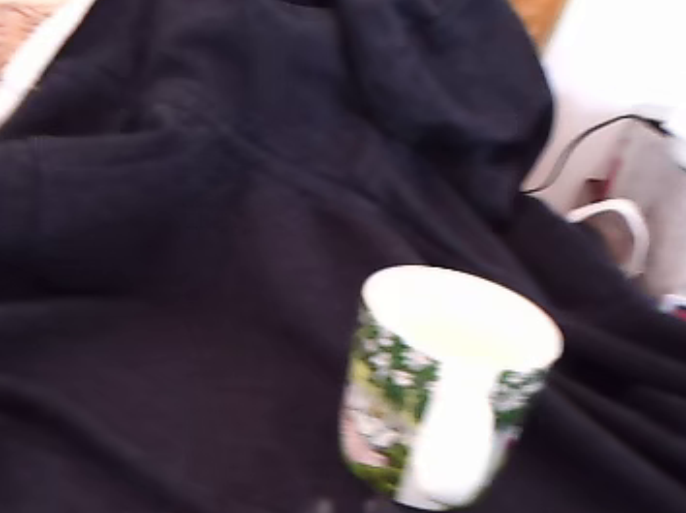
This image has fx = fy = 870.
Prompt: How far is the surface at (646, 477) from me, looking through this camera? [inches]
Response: 16

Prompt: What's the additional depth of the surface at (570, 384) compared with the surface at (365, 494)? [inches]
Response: 4

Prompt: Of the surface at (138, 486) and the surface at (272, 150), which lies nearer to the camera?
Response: surface at (138, 486)

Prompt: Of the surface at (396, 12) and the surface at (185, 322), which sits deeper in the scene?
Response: surface at (396, 12)

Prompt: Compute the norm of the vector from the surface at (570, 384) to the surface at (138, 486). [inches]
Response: 10

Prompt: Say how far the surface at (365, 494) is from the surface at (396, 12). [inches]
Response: 12

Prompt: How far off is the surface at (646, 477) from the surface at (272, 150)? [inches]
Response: 10

